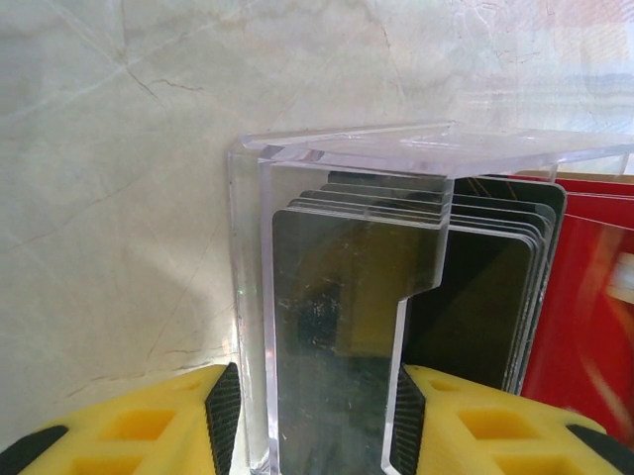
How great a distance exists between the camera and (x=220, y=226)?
93mm

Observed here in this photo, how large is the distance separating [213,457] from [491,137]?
0.16 m

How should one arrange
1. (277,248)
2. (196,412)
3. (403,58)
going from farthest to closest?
(403,58) → (277,248) → (196,412)

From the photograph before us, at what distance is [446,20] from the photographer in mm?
128

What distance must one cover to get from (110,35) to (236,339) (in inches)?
2.97

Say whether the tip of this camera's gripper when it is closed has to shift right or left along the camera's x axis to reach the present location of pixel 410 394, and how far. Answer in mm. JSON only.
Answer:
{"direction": "right", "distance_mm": 19}

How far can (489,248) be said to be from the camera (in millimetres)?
74

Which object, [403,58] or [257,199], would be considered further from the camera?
[403,58]

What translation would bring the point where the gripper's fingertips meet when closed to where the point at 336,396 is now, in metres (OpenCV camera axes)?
(0.005, 0.004, 0.003)

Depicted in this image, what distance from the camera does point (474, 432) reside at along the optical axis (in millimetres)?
70

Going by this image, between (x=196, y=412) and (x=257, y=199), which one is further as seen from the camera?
(x=257, y=199)

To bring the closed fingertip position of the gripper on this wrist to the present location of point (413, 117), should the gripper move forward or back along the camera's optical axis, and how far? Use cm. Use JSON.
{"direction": "forward", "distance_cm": 3.8}

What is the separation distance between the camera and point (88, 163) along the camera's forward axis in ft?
0.23

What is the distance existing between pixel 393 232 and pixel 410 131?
6.7 centimetres

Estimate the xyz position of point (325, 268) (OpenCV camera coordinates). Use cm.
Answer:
(0.3, 0.6, 8.5)

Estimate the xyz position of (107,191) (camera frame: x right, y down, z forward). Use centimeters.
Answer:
(-3.9, -0.9, 7.4)

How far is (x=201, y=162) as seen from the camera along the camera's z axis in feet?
0.28

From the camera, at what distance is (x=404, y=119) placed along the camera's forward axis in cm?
12.7

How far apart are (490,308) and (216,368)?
5.9cm

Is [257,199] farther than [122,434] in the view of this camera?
Yes

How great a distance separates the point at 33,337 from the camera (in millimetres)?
73

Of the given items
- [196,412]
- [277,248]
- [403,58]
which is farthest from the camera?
[403,58]

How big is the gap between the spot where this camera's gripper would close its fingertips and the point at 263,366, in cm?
2.7

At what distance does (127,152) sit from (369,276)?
54 mm

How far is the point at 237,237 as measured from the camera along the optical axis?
0.10 m

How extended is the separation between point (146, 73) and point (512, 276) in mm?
80

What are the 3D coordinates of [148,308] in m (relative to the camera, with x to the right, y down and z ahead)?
(-0.036, 0.016, 0.086)
